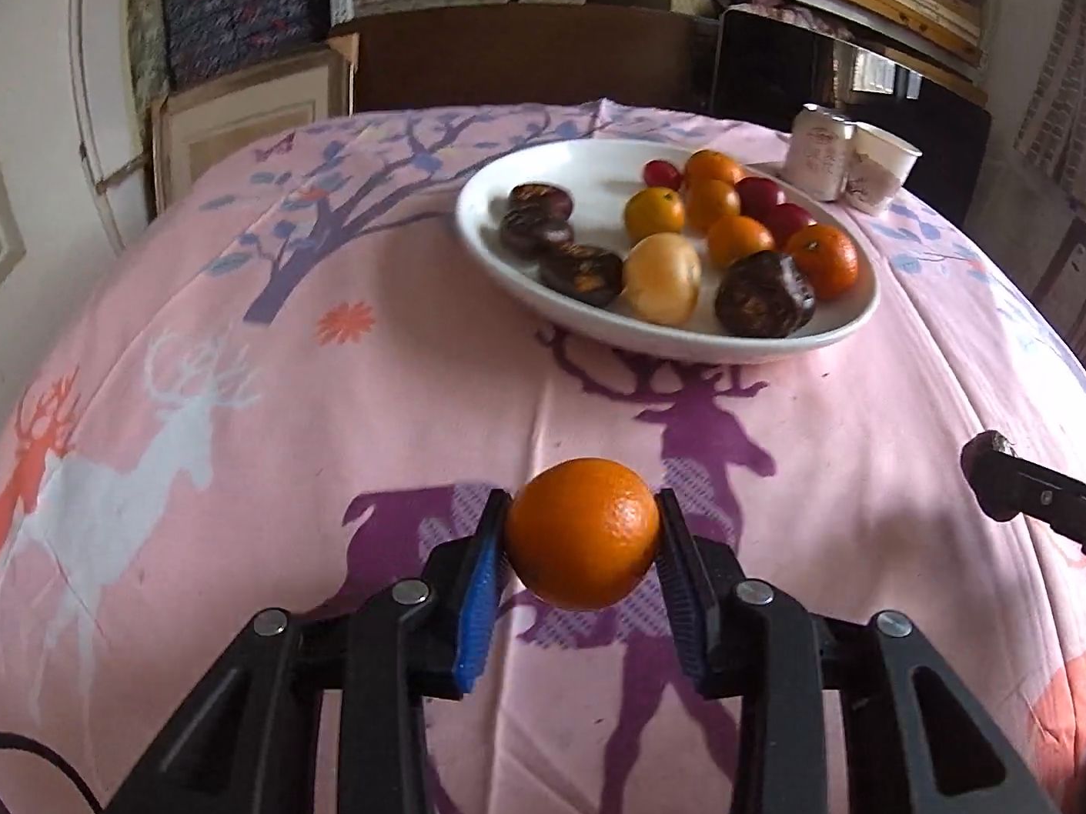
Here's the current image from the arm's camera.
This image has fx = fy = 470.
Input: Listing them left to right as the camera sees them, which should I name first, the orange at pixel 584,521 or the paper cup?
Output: The orange.
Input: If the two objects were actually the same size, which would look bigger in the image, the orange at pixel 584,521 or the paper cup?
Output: The orange.
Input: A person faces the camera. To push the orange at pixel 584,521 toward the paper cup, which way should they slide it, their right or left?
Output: Left.
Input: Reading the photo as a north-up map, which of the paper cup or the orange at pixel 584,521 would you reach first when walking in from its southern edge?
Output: The orange.
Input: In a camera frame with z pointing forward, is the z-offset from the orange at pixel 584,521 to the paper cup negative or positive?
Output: Positive.
